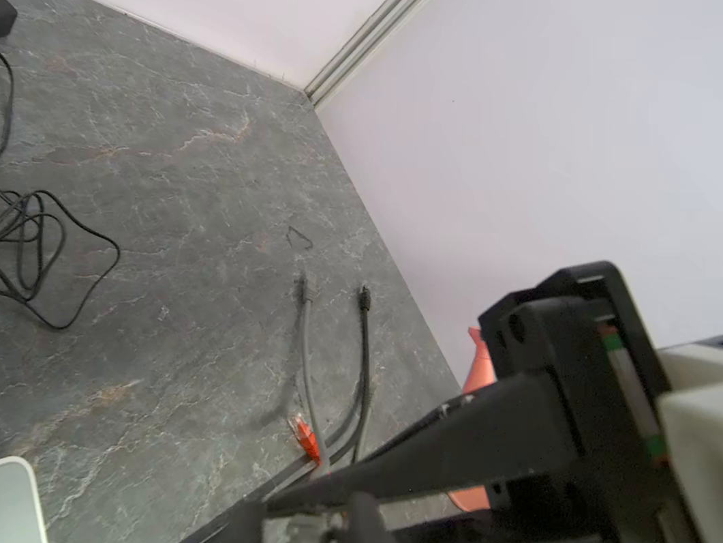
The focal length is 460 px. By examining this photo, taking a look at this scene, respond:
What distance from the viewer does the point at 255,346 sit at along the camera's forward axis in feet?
1.36

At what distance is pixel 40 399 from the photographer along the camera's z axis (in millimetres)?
249

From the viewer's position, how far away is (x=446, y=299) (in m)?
0.82

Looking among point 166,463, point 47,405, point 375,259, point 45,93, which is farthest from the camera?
point 375,259

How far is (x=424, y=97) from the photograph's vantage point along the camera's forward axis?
31.92 inches

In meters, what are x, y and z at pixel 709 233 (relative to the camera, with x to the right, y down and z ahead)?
(0.437, -0.046, 0.661)

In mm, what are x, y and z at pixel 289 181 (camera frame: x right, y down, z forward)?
(-101, -115, 621)

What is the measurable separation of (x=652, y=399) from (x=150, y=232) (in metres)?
0.36

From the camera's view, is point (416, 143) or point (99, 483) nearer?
point (99, 483)

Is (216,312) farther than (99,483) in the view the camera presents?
Yes

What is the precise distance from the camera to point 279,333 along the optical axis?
0.45 metres

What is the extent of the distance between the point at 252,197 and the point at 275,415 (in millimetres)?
247

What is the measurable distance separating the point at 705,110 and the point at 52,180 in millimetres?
756

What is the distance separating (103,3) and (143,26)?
0.05 m

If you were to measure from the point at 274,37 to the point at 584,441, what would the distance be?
2.441 feet

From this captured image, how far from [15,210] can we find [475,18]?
2.357 ft

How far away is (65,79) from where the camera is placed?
1.258 ft

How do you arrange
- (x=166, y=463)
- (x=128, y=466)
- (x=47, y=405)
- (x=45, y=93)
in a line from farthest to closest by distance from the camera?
(x=45, y=93), (x=166, y=463), (x=128, y=466), (x=47, y=405)

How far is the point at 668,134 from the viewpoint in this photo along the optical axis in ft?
2.20

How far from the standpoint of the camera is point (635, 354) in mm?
124

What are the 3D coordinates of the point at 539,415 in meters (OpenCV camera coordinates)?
(0.041, 0.032, 0.117)

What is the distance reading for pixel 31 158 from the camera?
1.045 feet

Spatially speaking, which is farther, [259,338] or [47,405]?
[259,338]
